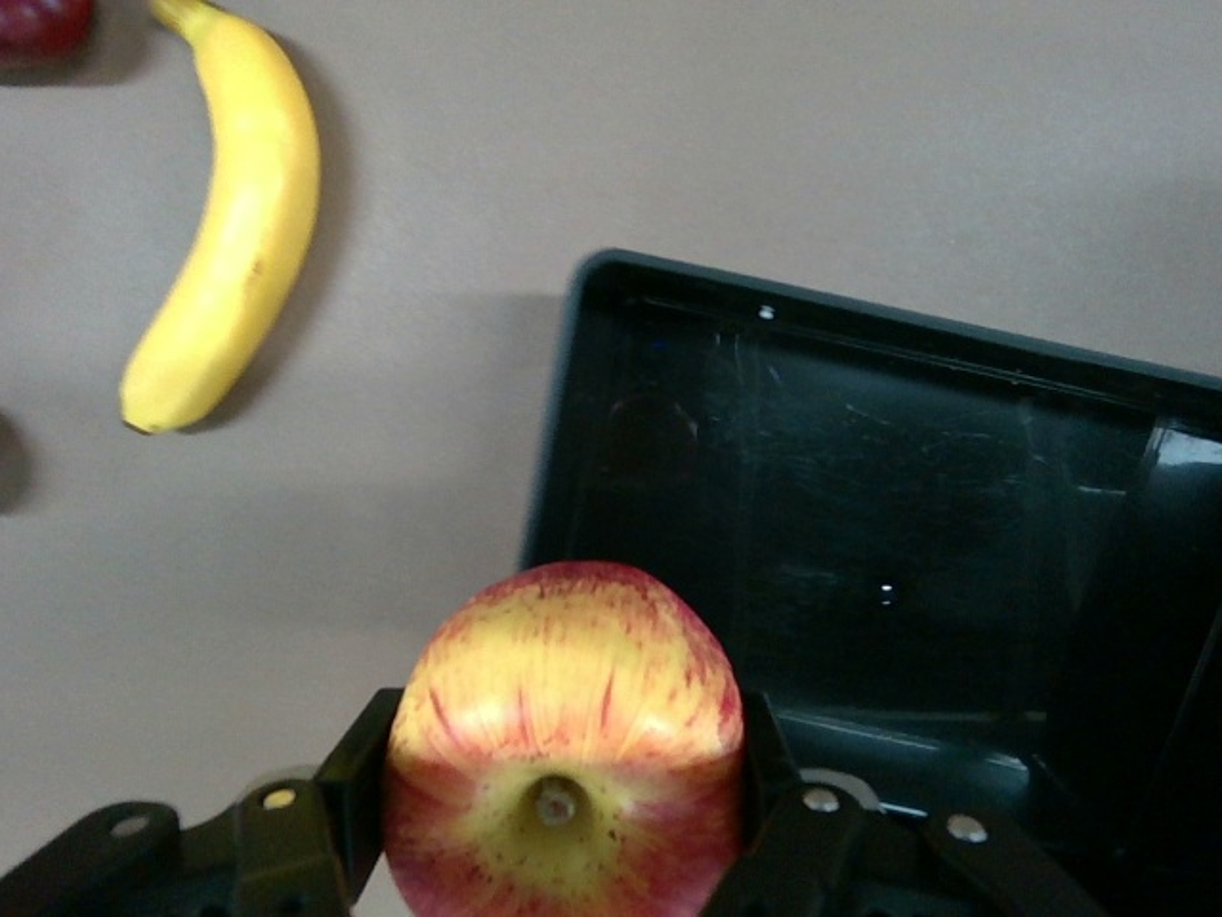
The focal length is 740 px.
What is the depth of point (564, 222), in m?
0.33
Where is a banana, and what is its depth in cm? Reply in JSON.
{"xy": [218, 314], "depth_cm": 31.0}
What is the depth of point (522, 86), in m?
0.32
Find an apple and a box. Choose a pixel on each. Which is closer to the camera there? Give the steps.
Apple: at (566, 746), depth ~ 11.5 cm
Box: at (940, 530), depth ~ 33.9 cm
Depths: 11.5 < 33.9
Closer: apple
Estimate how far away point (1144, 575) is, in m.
0.34
